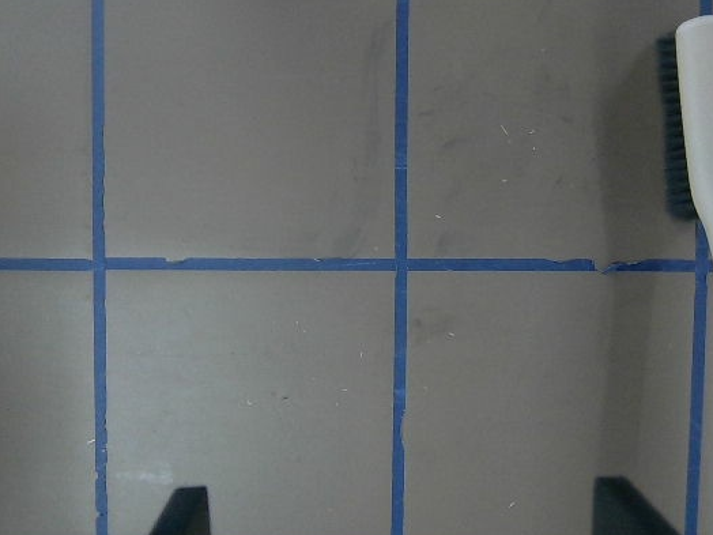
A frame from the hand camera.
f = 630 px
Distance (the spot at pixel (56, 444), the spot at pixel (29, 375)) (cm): 6.2
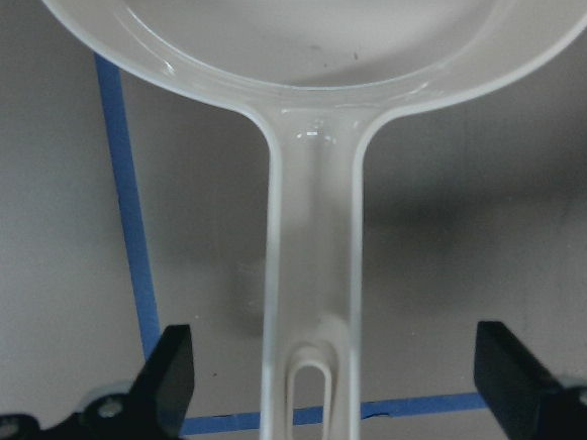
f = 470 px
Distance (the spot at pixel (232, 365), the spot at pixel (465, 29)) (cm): 19.3
